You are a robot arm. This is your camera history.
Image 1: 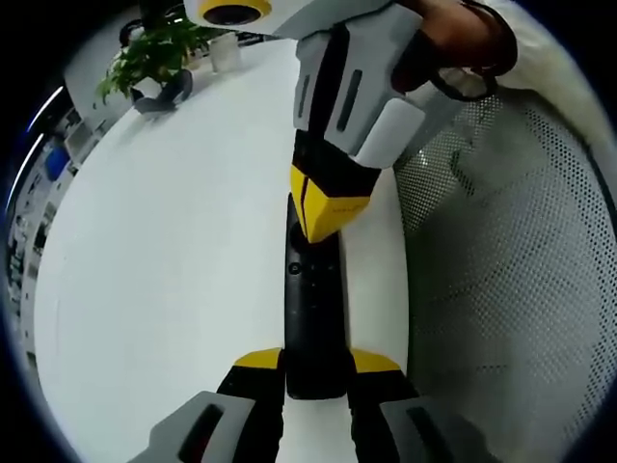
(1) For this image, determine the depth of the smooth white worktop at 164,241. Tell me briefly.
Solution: Its depth is about 164 millimeters.
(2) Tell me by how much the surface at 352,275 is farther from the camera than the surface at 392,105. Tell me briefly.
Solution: 99 millimeters.
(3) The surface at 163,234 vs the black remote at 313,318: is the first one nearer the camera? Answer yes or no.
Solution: no
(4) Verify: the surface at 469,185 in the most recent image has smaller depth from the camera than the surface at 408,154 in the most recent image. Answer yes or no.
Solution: yes
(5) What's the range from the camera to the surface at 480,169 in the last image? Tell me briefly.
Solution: About 123 millimeters from the camera.
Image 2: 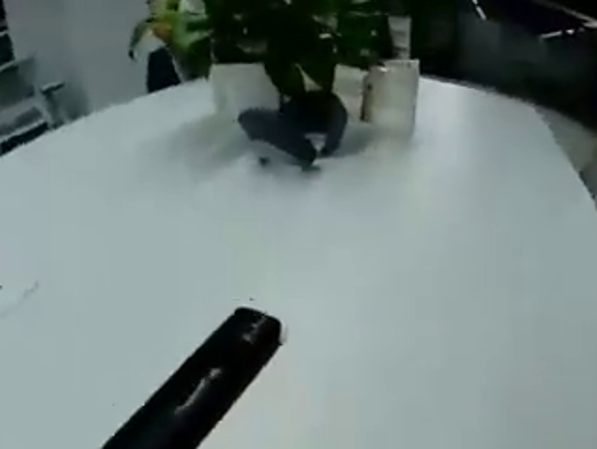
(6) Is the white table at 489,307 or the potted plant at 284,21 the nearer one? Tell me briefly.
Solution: The white table, by the look of it.
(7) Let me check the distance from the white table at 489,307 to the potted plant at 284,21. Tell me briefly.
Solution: Approximately 433 millimeters.
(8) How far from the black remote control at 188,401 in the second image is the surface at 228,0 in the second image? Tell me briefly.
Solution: I get 535 millimeters.
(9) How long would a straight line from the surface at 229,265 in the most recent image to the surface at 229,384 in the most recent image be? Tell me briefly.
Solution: Around 136 millimeters, point to point.
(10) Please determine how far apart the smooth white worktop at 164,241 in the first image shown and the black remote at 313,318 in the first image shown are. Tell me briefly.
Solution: Around 165 millimeters.
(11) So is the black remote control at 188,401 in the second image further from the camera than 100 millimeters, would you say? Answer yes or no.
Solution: yes
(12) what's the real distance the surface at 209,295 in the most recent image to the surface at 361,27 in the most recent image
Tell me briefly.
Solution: Roughly 460 millimeters.
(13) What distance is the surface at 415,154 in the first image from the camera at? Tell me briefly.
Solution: Approximately 188 millimeters.
